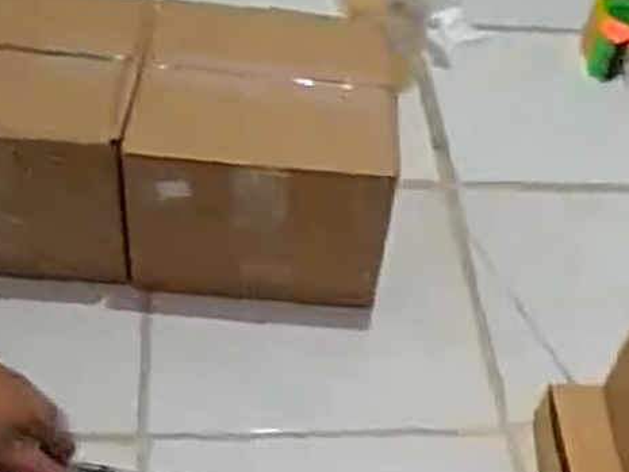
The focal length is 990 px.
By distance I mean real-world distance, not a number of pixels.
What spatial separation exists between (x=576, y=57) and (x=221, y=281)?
0.598 metres

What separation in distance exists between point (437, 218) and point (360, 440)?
0.267 meters

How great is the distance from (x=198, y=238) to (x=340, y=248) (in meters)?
0.126

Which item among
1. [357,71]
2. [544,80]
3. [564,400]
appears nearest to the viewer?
[564,400]

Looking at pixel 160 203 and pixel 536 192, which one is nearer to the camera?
pixel 160 203

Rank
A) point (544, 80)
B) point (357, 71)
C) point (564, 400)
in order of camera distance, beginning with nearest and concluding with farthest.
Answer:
point (564, 400), point (357, 71), point (544, 80)

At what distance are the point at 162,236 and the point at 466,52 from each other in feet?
1.947

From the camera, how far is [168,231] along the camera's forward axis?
34.37 inches

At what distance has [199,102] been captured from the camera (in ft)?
2.836

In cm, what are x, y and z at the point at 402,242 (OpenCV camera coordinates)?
(8.6, 0.7, 96.1)

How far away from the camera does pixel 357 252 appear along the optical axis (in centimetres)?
87.6

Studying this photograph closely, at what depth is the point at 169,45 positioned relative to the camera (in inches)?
35.54

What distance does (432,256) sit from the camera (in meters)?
0.946

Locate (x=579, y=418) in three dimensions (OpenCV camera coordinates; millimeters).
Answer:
(214, 147, 788)

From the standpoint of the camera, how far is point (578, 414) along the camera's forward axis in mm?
789

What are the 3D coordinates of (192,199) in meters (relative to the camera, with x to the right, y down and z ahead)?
(-0.104, -0.031, 0.842)

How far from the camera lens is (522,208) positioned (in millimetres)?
1082

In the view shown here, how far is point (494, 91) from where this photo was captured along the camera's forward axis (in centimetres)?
129.3

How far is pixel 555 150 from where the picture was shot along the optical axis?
127.7cm

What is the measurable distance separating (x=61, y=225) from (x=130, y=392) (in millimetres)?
160

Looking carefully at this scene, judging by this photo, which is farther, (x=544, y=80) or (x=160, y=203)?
(x=544, y=80)

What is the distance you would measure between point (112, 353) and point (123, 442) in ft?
0.308

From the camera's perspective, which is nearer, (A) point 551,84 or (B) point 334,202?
(B) point 334,202
